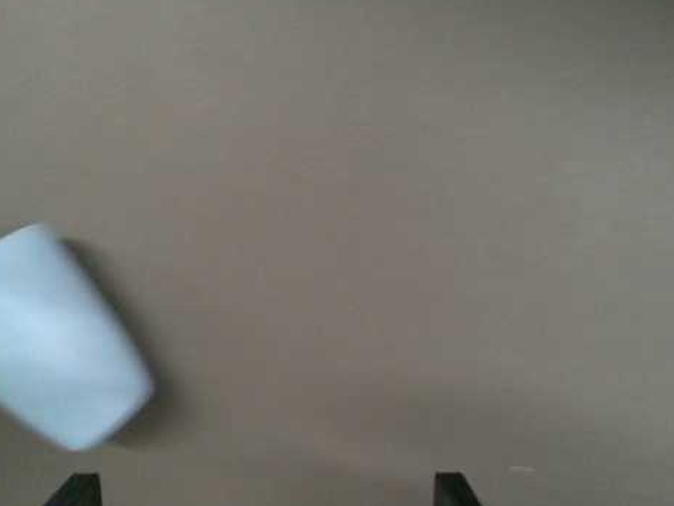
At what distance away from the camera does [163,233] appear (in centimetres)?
32.3

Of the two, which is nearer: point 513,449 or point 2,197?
point 2,197

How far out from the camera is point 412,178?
33.3 centimetres

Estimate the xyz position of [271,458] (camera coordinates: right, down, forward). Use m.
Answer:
(-0.040, 0.126, 0.339)

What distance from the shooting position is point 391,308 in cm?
33.8

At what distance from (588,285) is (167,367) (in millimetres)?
255

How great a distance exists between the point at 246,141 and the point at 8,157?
0.136 m

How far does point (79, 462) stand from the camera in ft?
1.080

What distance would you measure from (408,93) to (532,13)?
0.266 feet

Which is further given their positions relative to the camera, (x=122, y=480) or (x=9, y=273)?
(x=122, y=480)

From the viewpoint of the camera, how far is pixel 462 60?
0.331m

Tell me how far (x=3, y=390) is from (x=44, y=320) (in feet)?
0.152

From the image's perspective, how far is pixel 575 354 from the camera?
0.350 m

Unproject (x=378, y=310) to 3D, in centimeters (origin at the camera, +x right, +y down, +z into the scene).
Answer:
(2.4, 3.4, 33.8)

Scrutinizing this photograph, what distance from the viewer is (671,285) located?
0.351 m

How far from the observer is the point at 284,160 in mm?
326

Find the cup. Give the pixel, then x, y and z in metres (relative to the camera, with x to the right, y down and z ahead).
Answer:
[31, 338], at (-0.163, 0.045, 0.287)

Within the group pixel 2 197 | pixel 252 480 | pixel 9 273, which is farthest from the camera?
pixel 252 480
